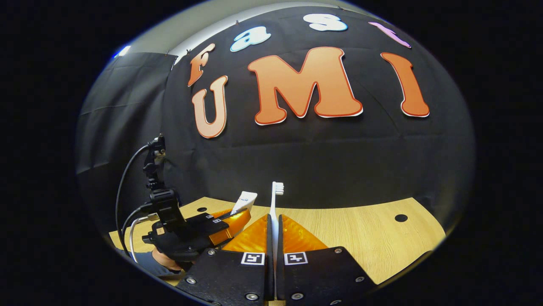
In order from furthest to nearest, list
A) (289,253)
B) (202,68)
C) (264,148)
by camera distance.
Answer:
(202,68) > (264,148) > (289,253)

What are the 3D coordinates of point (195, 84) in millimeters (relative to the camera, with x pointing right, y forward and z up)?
(-430, 569, 454)

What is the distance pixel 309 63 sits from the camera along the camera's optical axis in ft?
1.080

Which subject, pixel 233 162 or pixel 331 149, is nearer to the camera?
pixel 331 149

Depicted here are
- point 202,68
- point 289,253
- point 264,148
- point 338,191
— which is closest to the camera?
point 289,253

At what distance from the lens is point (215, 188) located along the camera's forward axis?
2.120 ft

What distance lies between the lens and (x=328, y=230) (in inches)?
12.62

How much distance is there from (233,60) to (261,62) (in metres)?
0.170

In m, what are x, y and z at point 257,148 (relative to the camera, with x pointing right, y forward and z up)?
(-0.055, 0.489, 0.035)

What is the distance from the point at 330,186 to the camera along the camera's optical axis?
413 millimetres

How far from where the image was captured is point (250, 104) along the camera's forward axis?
45.8 centimetres

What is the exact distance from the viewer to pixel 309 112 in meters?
0.380

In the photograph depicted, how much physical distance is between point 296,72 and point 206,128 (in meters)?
0.480

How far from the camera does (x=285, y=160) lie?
0.455 metres

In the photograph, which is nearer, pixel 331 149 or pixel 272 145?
pixel 331 149

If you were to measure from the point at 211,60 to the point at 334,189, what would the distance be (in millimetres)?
879

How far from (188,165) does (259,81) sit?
642 mm

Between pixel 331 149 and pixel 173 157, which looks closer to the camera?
pixel 331 149

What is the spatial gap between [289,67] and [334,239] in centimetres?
60.3

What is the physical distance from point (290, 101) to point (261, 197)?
1.404ft

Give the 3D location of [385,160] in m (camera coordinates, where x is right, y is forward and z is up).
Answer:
(0.346, 0.312, -0.012)

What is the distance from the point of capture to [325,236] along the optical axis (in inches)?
11.52

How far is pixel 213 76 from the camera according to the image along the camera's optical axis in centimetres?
50.7
